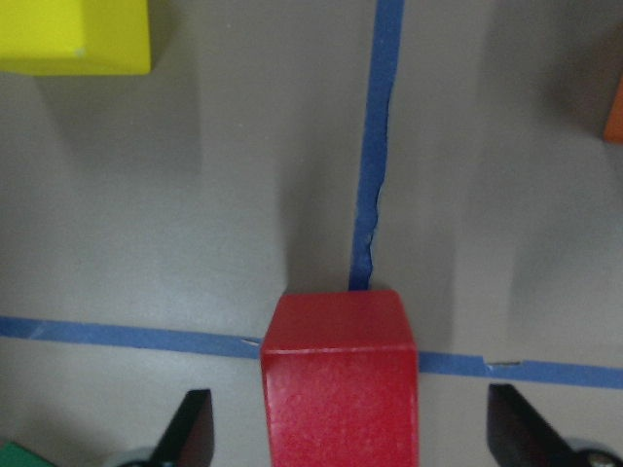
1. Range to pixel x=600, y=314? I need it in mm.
183 millimeters, roughly.
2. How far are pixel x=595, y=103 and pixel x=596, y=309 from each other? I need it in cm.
About 8.2 centimeters.
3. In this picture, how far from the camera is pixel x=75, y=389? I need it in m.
It's 0.205 meters away.
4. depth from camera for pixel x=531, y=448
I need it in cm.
11.5 centimeters.
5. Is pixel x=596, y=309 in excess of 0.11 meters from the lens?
yes
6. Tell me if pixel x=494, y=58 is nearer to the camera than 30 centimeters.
yes
